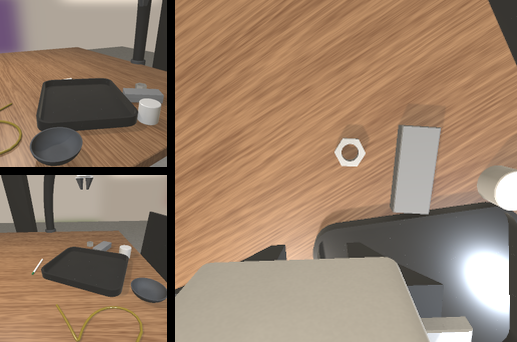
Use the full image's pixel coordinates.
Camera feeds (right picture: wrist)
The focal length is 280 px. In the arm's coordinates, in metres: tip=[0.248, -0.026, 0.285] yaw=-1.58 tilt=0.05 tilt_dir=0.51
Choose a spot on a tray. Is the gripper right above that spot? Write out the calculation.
Tray: pixel (455, 261)
Spot straight below the gripper: (333, 165)
Gap right in the image ≈ 0.191 m
Gap up in the image ≈ -0.158 m
Image right, in the arm's axes = (cos(yaw), sin(yaw)) = (cos(-1.58), sin(-1.58)) = (-0.009, -1.000)
Image up, in the arm's axes = (-sin(yaw), cos(yaw)) = (1.000, -0.009)
Move = gap right · image right + gap up · image up = 0.191 · (-0.009, -1.000) + (-0.158) · (1.000, -0.009) = (-0.160, -0.190) m
Target = tip + move = (0.248, -0.026) + (-0.160, -0.190) = (0.088, -0.216) m
Length of the move = √((-0.160)² + (-0.190)²) = 0.248 m
Lined up (within 0.02 m)? 0.248 ≥ 0.02, so no
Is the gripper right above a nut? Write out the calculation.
Nut: pixel (355, 158)
Spot straight below the gripper: (333, 165)
Gap right in the image ≈ 0.033 m
Gap up in the image ≈ 0.012 m
Image right, in the arm's axes = (cos(yaw), sin(yaw)) = (cos(-1.58), sin(-1.58)) = (-0.009, -1.000)
Image up, in the arm's axes = (-sin(yaw), cos(yaw)) = (1.000, -0.009)
Move = gap right · image right + gap up · image up = 0.033 · (-0.009, -1.000) + 0.012 · (1.000, -0.009) = (0.012, -0.033) m
Target = tip + move = (0.248, -0.026) + (0.012, -0.033) = (0.260, -0.059) m
Length of the move = √(0.012² + (-0.033)²) = 0.035 m
Lined up (within 0.02 m)? 0.035 ≥ 0.02, so no
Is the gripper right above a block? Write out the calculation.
Block: pixel (414, 168)
Spot straight below the gripper: (333, 165)
Gap right in the image ≈ 0.113 m
Gap up in the image ≈ -0.003 m
Image right, in the arm's axes = (cos(yaw), sin(yaw)) = (cos(-1.58), sin(-1.58)) = (-0.009, -1.000)
Image up, in the arm's axes = (-sin(yaw), cos(yaw)) = (1.000, -0.009)
Move = gap right · image right + gap up · image up = 0.113 · (-0.009, -1.000) + (-0.003) · (1.000, -0.009) = (-0.004, -0.113) m
Target = tip + move = (0.248, -0.026) + (-0.004, -0.113) = (0.244, -0.139) m
Length of the move = √((-0.004)² + (-0.113)²) = 0.113 m
Lined up (within 0.02 m)? 0.113 ≥ 0.02, so no
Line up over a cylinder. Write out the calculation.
Cylinder: pixel (506, 186)
Spot straight below the gripper: (333, 165)
Gap right in the image ≈ 0.231 m
Gap up in the image ≈ -0.026 m
Image right, in the arm's axes = (cos(yaw), sin(yaw)) = (cos(-1.58), sin(-1.58)) = (-0.009, -1.000)
Image up, in the arm's axes = (-sin(yaw), cos(yaw)) = (1.000, -0.009)
Move = gap right · image right + gap up · image up = 0.231 · (-0.009, -1.000) + (-0.026) · (1.000, -0.009) = (-0.028, -0.231) m
Target = tip + move = (0.248, -0.026) + (-0.028, -0.231) = (0.220, -0.257) m
Length of the move = √((-0.028)² + (-0.231)²) = 0.233 m
Already lined up (within 0.02 m)? 0.233 ≥ 0.02, so no
